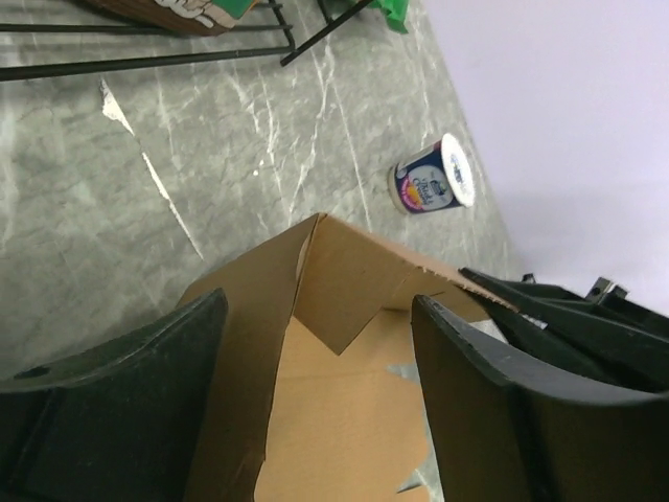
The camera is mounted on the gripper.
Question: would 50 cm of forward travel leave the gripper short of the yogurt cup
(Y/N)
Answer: N

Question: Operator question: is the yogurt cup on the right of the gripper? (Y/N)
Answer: Y

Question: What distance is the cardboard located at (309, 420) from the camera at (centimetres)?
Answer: Depth: 25.3 cm.

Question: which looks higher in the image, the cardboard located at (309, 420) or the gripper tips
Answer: In the image, the gripper tips appear higher than the cardboard located at (309, 420).

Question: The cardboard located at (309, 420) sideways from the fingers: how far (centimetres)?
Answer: From here, 0.8 cm left.

